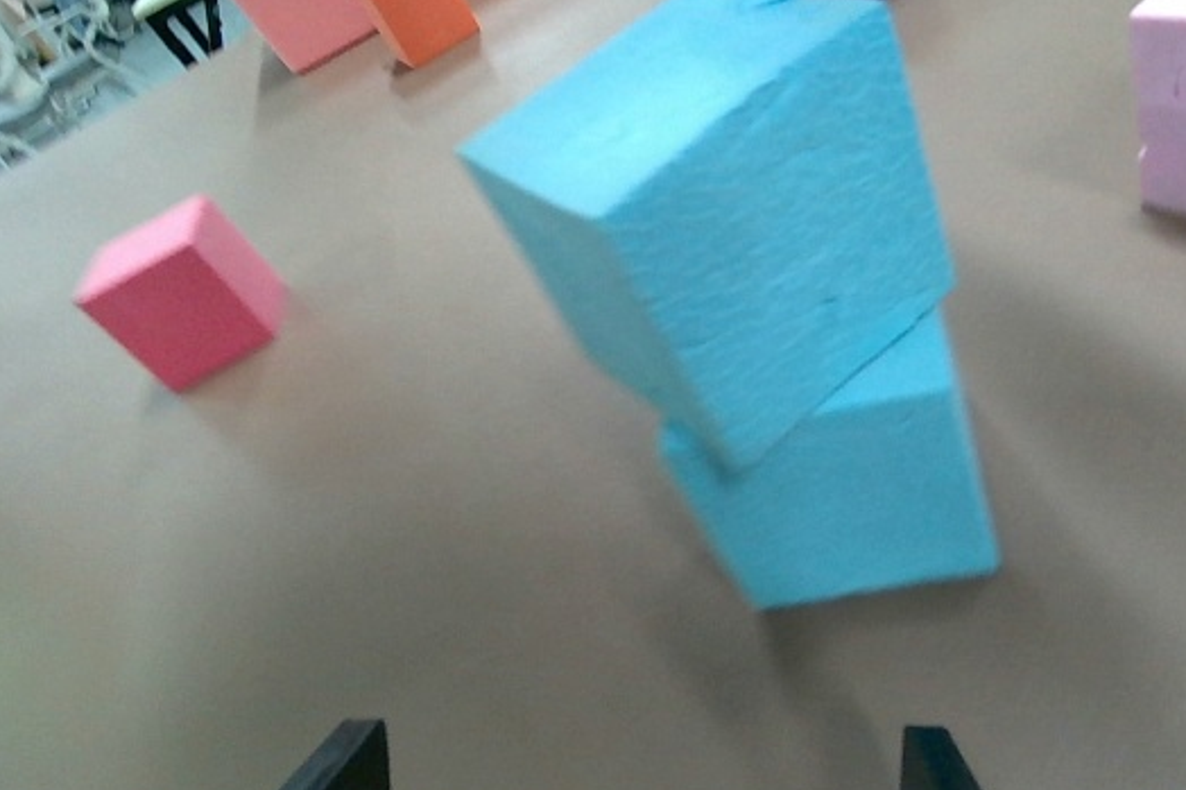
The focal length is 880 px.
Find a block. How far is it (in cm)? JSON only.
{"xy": [714, 193], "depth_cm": 13.6}
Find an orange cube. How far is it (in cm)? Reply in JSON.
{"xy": [422, 14], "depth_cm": 66.6}
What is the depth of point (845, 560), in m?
0.20
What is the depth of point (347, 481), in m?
0.32
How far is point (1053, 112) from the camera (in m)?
0.32
